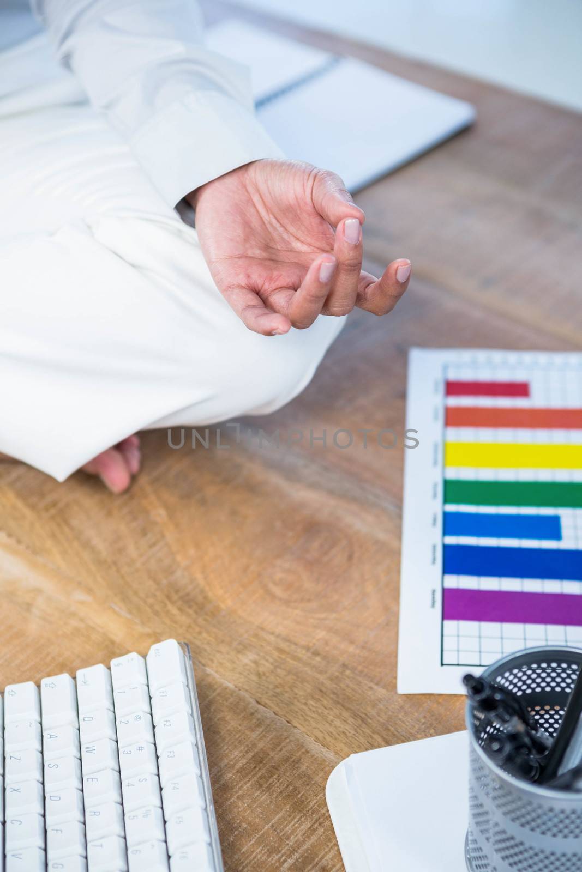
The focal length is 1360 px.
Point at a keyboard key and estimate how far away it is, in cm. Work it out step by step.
Pixel: (58, 701)
Edges: (58, 675), (58, 726)
Size in pixels = 726 − 675 = 51 px
Actual size ≈ 2.8 cm
Depth = focal length × actual size / size in pixels = 1360 × 2.8 / 51 = 74.7 cm
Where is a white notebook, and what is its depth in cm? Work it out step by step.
Pixel: (337, 106)
Edges: (207, 40), (435, 145)
Size in pixels = √((435 − 207)² + (145 − 40)²) = 251 px
Actual size ≈ 22.7 cm
Depth = focal length × actual size / size in pixels = 1360 × 22.7 / 251 = 123.0 cm
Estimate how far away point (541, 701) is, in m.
0.674
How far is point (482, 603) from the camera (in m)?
0.819
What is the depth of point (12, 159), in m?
0.918
